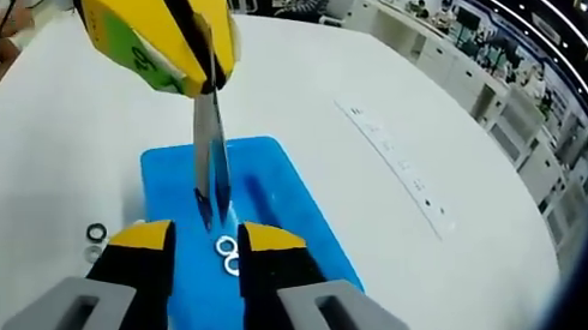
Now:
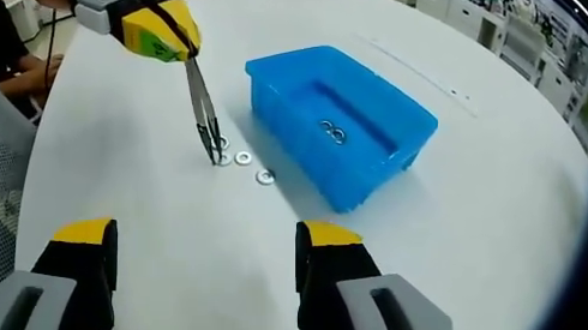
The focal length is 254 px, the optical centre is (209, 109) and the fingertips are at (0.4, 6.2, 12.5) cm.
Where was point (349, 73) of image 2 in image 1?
[283, 179]
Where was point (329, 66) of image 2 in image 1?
[265, 164]
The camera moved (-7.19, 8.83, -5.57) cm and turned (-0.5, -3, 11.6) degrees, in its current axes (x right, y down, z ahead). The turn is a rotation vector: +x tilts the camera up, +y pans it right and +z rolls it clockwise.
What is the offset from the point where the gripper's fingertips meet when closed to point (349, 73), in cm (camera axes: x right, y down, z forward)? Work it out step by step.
Same point in image 1: (283, 179)
Lens distortion: too large to triangulate
Depth ≈ 25.6 cm
Right of the camera ≈ 16.0 cm
Down from the camera ≈ -4.1 cm
From the fingertips = (right, down, depth) - fingertips = (16.0, -4.1, 25.6) - (0.4, 6.2, 12.5) = (15.6, -10.3, 13.1) cm
Between the fingers? no
